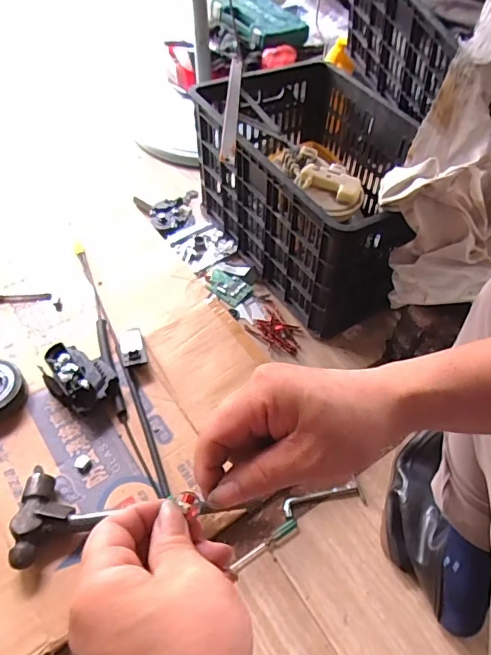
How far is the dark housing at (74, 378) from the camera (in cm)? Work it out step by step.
Opposite edges: (46, 351), (107, 398)
Real span ≈ 12.5 cm
Apparent span = √((107 - 46)² + (398 - 351)²) = 77 px
Focal length ≈ 490 px
Depth = focal length × real span / apparent span = 490 × 12.5 / 77 = 79.5 cm
